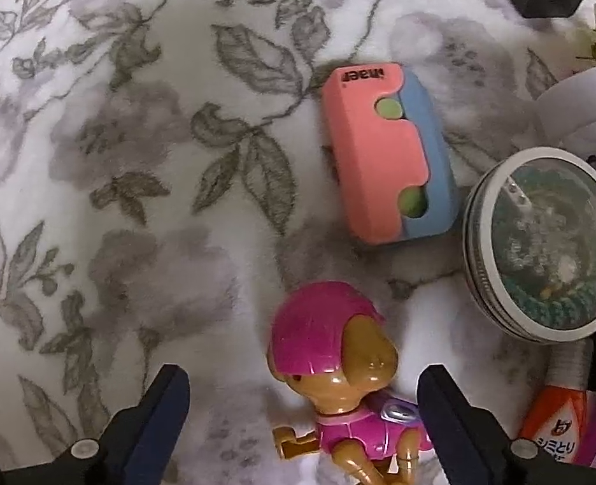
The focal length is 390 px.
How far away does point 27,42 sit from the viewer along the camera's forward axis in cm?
18.3

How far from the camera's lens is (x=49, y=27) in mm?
183

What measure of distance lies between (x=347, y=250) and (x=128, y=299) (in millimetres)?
91

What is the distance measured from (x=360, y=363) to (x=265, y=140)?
9.7 centimetres

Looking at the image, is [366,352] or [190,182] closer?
[366,352]

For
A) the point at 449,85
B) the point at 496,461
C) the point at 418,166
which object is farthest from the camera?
the point at 449,85

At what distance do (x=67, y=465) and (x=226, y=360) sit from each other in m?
0.09

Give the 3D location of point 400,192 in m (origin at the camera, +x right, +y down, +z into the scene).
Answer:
(0.035, -0.018, 0.132)

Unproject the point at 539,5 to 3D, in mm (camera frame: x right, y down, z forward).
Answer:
(126, -128, 150)

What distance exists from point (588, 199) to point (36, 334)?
0.24m

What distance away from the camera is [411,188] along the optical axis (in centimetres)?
13.3

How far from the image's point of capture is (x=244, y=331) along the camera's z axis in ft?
0.47

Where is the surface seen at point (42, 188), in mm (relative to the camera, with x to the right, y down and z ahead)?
(-125, -28, 162)

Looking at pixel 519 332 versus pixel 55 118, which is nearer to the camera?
pixel 519 332

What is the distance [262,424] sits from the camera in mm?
138

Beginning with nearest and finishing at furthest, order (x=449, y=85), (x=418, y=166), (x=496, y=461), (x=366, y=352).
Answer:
(x=496, y=461) < (x=366, y=352) < (x=418, y=166) < (x=449, y=85)

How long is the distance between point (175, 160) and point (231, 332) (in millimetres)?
76

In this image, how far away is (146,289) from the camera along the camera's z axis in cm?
15.0

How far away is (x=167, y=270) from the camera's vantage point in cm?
15.1

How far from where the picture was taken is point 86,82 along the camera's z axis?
0.17m

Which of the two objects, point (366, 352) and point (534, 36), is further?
point (534, 36)

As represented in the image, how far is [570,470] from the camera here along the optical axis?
58 millimetres

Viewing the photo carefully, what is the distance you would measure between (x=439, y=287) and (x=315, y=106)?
89mm
